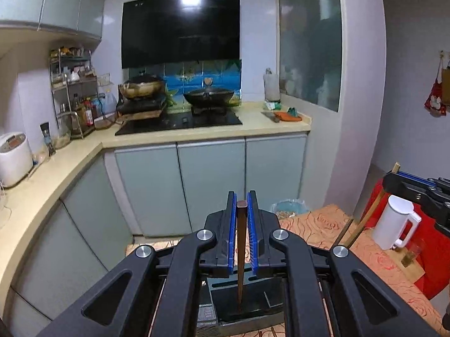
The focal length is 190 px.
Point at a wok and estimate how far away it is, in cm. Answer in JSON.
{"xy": [208, 97], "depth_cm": 103.1}
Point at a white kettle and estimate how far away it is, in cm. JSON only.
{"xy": [399, 211], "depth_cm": 53.0}
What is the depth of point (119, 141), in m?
0.879
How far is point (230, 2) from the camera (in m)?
1.065
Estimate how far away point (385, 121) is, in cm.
169.4
